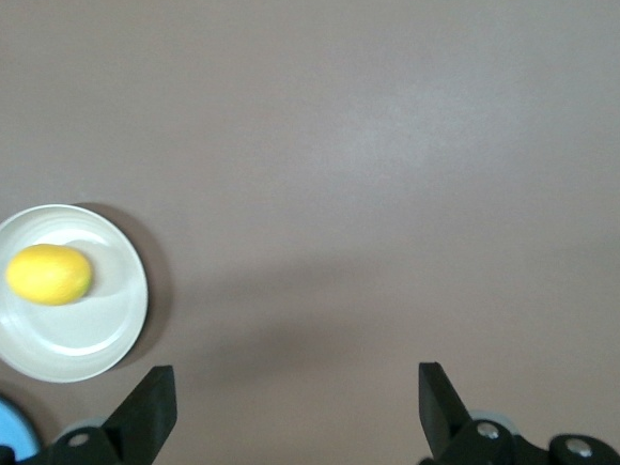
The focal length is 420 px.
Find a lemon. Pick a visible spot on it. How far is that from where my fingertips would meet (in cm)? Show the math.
Where the fingertips would meet: pixel (297, 369), depth: about 16.4 cm
Lemon: pixel (48, 275), depth: about 41.8 cm
Ahead = object depth - fingertip depth = 41.8 - 16.4 = 25.4 cm
Right of the fingertips: about -27.1 cm
Down from the fingertips: about -0.2 cm
Total distance = sqrt(ahead^2 + right^2 + down^2) = sqrt(25.4^2 + (-27.1)^2 + (-0.2)^2) = 37.1 cm
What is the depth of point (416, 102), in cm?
44.1
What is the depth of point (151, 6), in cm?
45.2
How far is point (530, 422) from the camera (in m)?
0.46
